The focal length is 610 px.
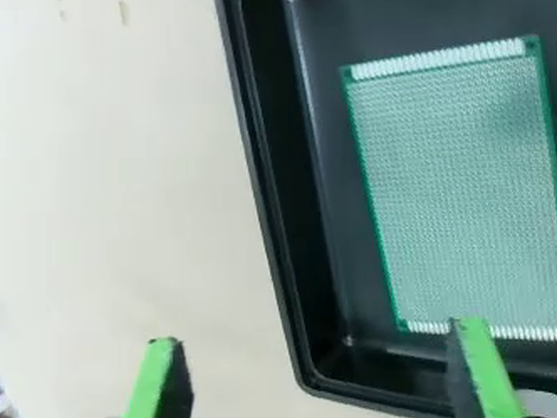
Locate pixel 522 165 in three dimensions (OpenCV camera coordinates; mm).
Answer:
(87, -16, 205)

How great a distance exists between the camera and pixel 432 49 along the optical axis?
20.9 centimetres

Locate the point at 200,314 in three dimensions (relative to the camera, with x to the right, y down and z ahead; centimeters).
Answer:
(-4.6, 6.1, 34.8)

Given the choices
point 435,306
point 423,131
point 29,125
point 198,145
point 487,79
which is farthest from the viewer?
point 29,125

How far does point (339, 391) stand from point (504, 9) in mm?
176

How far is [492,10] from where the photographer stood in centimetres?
19.0

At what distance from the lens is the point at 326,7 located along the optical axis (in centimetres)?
22.6

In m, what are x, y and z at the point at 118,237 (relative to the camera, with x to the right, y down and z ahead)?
(-0.099, 0.018, 0.367)

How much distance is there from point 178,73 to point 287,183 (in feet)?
0.287

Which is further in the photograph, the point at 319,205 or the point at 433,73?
the point at 319,205

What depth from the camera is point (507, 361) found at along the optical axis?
0.781 ft

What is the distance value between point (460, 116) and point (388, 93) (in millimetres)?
30

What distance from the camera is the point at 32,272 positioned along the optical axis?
46.0 cm

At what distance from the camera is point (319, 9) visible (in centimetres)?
22.8

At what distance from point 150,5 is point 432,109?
150 millimetres

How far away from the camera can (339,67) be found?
0.765ft

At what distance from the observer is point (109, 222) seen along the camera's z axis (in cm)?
36.7

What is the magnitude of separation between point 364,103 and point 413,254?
2.58 inches

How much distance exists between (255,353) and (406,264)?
12.1 centimetres

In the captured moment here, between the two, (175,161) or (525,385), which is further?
(175,161)

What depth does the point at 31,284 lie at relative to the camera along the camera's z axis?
47.0 centimetres

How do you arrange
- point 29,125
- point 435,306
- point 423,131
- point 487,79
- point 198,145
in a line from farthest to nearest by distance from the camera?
point 29,125, point 198,145, point 435,306, point 423,131, point 487,79

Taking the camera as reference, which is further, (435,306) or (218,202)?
(218,202)
